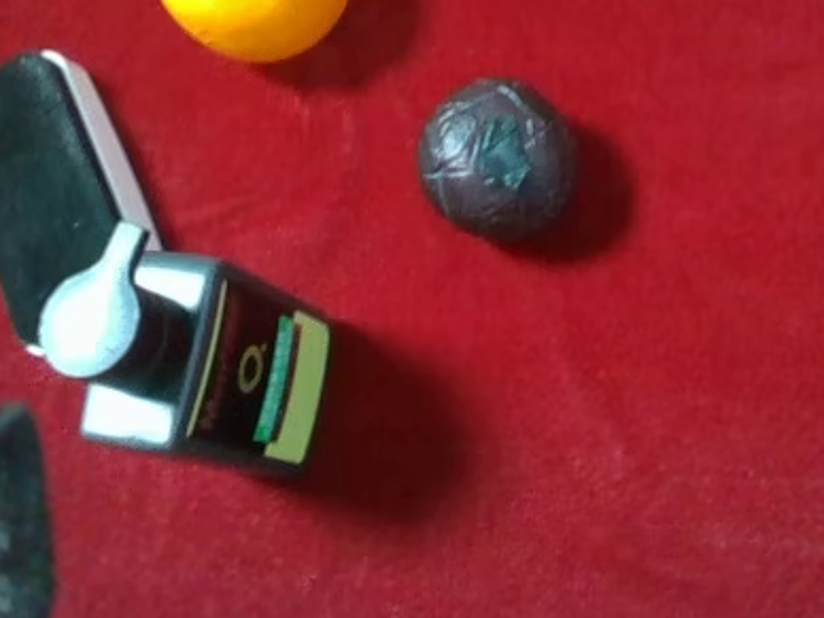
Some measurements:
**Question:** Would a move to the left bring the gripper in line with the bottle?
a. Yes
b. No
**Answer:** a

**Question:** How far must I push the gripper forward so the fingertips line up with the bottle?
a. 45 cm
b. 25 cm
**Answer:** b

